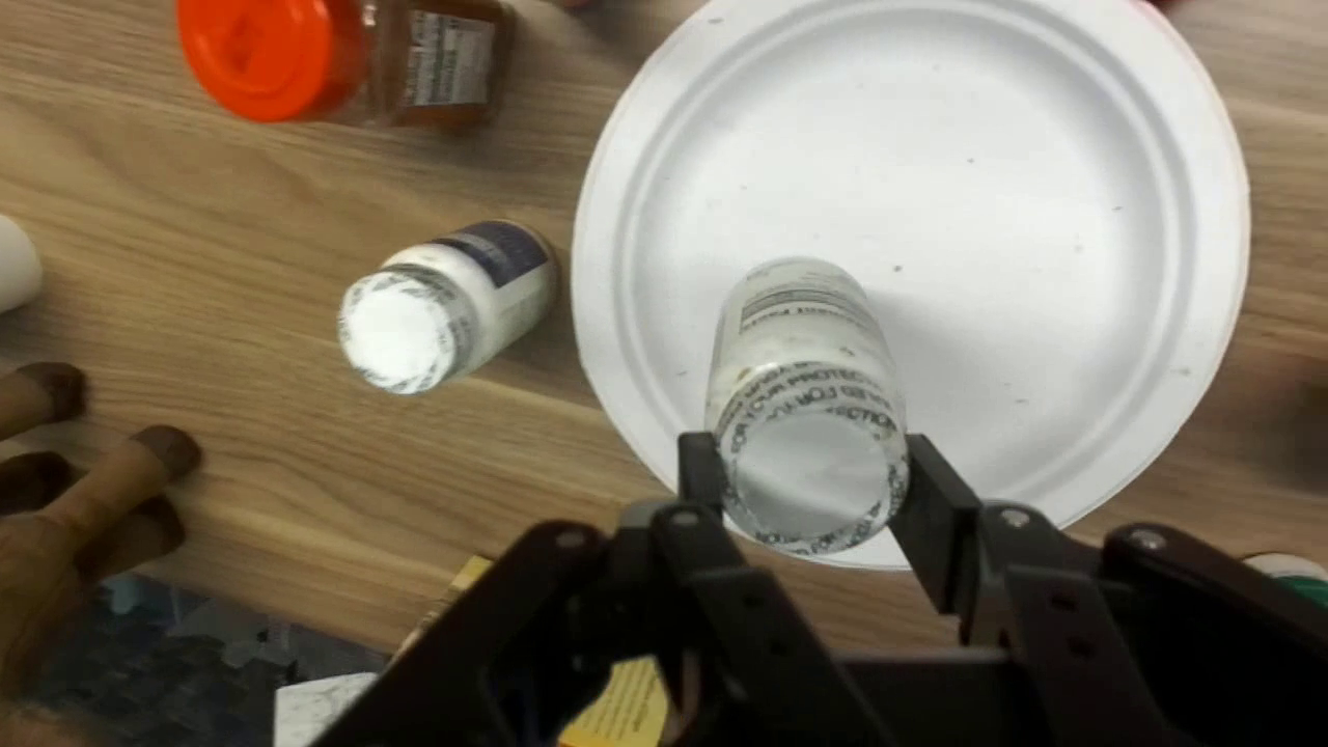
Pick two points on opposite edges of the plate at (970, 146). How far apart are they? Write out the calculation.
Real size: about 21.8 cm
Opposite edges: (573, 263), (1246, 263)
Apparent size = 1246 - 573 = 673 px
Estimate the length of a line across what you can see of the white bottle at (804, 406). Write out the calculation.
Real size: about 4.2 cm
Opposite edges: (707, 427), (898, 386)
Apparent size = sqrt((898 - 707)^2 + (427 - 386)^2) = 195 px
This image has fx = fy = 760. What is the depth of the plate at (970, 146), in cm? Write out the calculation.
Distance = focal length * real size / apparent size = 760 * 21.8 / 673 = 24.6 cm
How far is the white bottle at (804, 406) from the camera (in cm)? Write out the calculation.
Distance = focal length * real size / apparent size = 760 * 4.2 / 195 = 16.4 cm
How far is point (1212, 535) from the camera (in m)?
0.281
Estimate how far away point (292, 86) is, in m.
0.189
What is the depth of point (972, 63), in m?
0.237
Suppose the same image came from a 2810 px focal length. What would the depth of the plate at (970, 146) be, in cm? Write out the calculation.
Distance = focal length * real size / apparent size = 2810 * 21.8 / 673 = 91.0 cm
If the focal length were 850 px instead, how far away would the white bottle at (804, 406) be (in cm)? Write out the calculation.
Distance = focal length * real size / apparent size = 850 * 4.2 / 195 = 18.3 cm
